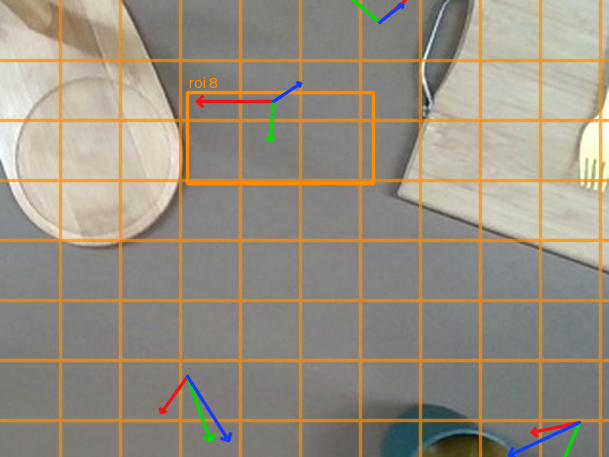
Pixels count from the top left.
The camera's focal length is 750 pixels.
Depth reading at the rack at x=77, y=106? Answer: 56cm
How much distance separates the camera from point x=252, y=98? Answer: 58cm
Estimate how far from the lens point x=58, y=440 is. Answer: 56cm
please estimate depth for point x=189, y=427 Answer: 56cm
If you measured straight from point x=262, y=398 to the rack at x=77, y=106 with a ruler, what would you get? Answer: 27cm
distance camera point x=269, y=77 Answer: 58cm
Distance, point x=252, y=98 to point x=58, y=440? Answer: 31cm
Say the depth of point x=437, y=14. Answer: 59cm
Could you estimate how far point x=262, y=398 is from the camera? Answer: 57cm
